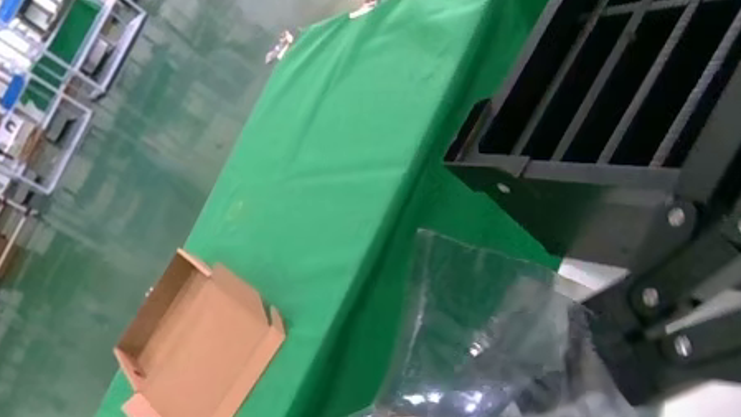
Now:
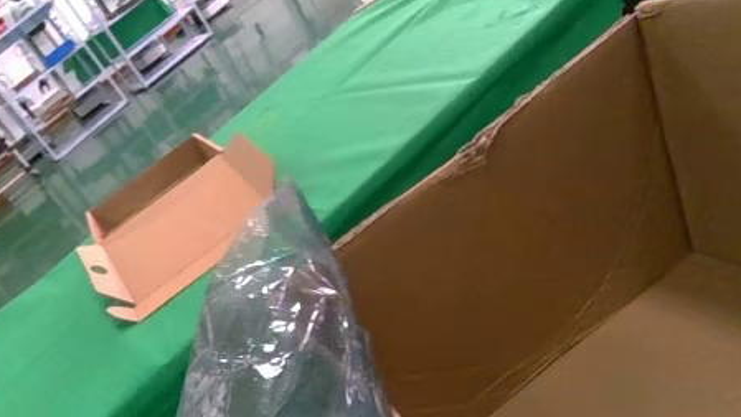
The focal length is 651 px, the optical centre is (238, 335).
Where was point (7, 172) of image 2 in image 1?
[8, 221]
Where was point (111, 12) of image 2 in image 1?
[44, 30]
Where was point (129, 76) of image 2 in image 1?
[83, 85]
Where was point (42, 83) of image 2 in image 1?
[7, 124]
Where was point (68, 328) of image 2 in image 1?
out of view
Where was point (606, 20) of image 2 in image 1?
[509, 55]
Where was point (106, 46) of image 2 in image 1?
[52, 67]
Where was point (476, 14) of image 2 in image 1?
[389, 72]
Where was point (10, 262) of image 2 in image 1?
[47, 310]
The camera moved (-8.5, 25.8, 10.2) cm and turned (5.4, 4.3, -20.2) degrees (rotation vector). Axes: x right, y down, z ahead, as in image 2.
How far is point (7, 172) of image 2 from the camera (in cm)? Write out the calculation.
In image 1: (8, 221)
Lens distortion: small
With the camera's turn undone = (8, 221) rotated by (-5.4, -4.3, 20.2) degrees = (1, 199)
Shift in y = 199 − 172 = 27 px
Pixels from centre = 199 − 335 = -136 px
Depth = (focal length × move down − pixels from centre × move ahead) ÷ shift = (651 × 25.8 − (-136) × 10.2) ÷ 27 = (16795.8 − (-1387.2)) ÷ 27 = 18183 ÷ 27 = 673.4 cm
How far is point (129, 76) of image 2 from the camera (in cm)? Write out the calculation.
In image 1: (83, 85)
Lens distortion: small
With the camera's turn undone = (83, 85) rotated by (-5.4, -4.3, 20.2) degrees = (122, 104)
Shift in y = 104 − 76 = 28 px
Pixels from centre = 104 − 335 = -231 px
Depth = (focal length × move down − pixels from centre × move ahead) ÷ shift = (651 × 25.8 − (-231) × 10.2) ÷ 28 = (16795.8 − (-2356.2)) ÷ 28 = 19152 ÷ 28 = 684.0 cm
